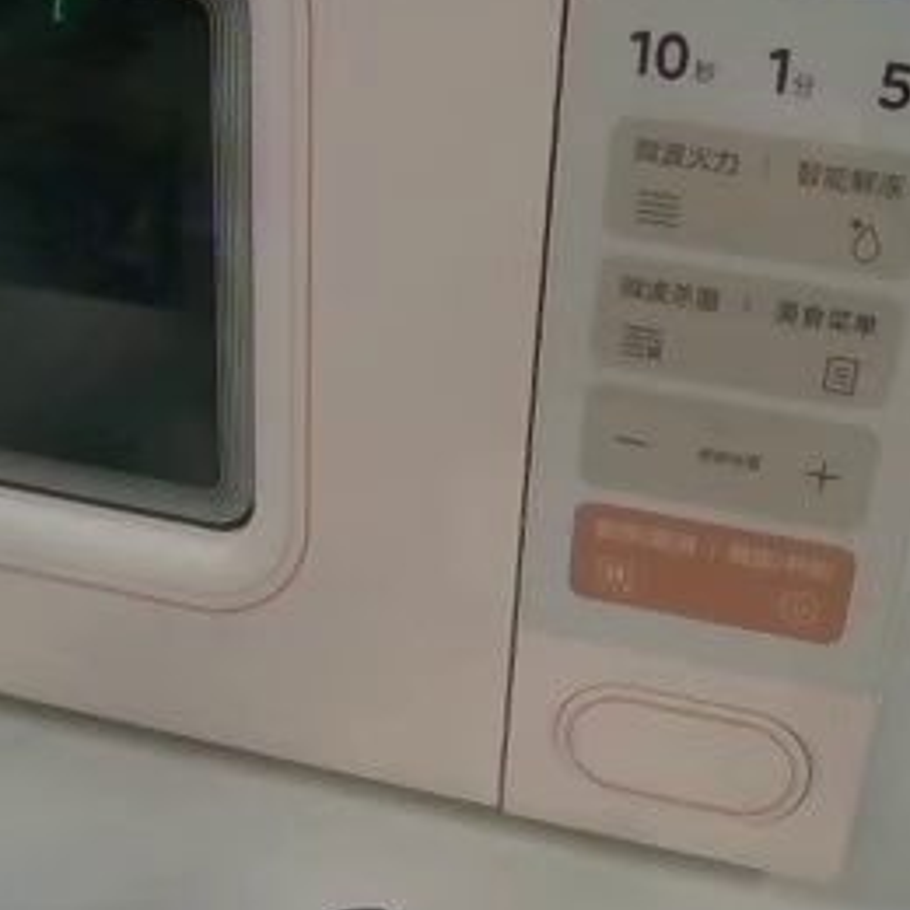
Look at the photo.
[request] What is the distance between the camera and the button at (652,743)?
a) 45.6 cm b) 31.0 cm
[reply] b
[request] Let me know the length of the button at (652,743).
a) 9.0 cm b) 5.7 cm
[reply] b
